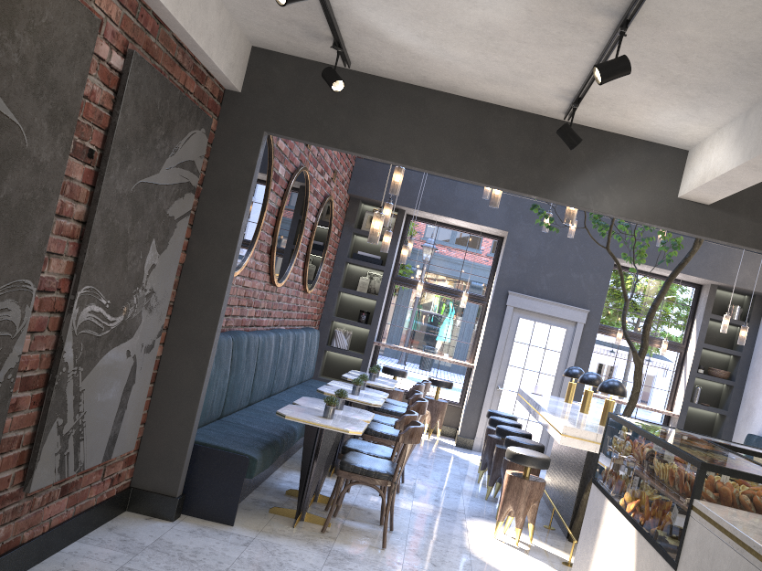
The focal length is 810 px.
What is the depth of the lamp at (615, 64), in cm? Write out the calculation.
Edges: (621, 31), (621, 77)
Real size ≈ 19.2 cm
Size in the image = 77 - 31 = 46 px
Depth = focal length · real size / size in the image = 810 · 19.2 / 46 = 338.1 cm
